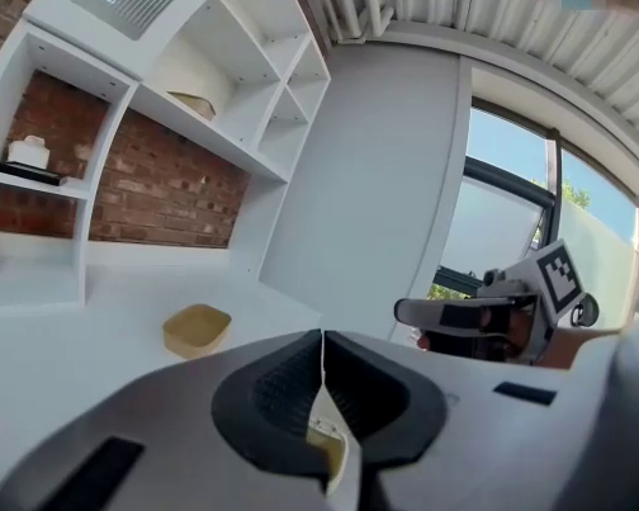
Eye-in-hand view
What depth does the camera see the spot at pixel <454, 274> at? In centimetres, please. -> Maybe 115.5 centimetres.
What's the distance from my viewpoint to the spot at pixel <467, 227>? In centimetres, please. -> 123.0 centimetres, roughly.
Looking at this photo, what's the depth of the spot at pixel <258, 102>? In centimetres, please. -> Looks like 57.5 centimetres.
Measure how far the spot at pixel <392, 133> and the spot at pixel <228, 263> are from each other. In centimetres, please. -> Just about 124.9 centimetres.
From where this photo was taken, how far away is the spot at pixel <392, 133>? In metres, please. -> Close to 1.021 metres.
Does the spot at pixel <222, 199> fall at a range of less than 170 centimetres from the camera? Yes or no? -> Yes
